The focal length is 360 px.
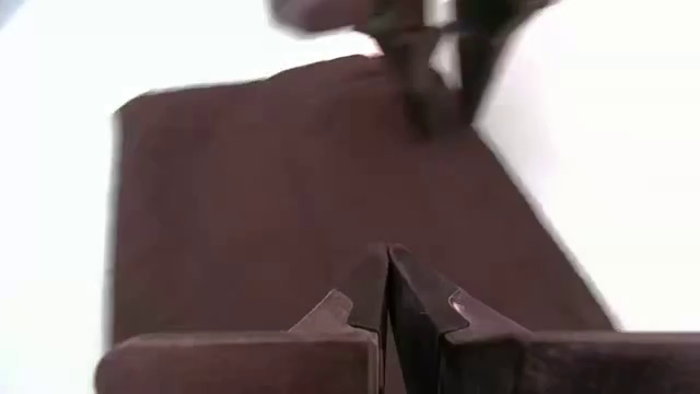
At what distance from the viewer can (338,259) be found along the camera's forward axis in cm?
18.6

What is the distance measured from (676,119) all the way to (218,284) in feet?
1.079

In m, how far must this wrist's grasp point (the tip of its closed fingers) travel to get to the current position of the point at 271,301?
0.090

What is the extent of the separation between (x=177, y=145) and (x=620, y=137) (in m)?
0.301

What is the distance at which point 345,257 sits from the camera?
0.611 ft

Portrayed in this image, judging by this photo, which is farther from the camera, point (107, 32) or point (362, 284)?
point (107, 32)

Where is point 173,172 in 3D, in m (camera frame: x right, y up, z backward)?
(-0.112, 0.017, -0.219)

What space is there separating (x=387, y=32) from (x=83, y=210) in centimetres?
20.3

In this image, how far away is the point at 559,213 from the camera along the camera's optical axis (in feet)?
0.690

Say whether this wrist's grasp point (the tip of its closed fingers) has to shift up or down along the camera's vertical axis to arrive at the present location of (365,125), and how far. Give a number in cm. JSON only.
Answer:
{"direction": "up", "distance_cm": 6.8}

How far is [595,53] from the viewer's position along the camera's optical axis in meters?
0.299

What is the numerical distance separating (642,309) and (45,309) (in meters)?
0.304

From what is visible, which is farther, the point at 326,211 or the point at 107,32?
the point at 107,32

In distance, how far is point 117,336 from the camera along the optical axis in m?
0.170

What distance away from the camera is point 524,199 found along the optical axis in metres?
0.210

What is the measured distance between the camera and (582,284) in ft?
0.604

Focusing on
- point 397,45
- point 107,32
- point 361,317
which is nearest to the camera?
point 361,317

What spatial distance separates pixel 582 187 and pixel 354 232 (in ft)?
0.485

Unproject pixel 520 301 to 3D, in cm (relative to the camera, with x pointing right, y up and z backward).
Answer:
(8.3, -5.0, -17.5)

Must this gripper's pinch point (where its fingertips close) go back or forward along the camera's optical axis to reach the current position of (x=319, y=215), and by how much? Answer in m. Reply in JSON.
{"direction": "forward", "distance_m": 0.090}

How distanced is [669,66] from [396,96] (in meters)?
0.237

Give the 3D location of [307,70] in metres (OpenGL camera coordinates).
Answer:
(-0.034, 0.097, -0.264)

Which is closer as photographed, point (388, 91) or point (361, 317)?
point (361, 317)

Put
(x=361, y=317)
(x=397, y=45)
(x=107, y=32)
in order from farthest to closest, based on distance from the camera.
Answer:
(x=107, y=32) → (x=397, y=45) → (x=361, y=317)

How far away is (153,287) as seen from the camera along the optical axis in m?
0.181

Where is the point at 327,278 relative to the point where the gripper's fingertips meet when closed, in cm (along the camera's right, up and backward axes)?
(-2.3, -2.1, -7.1)

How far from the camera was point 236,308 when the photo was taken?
0.577ft
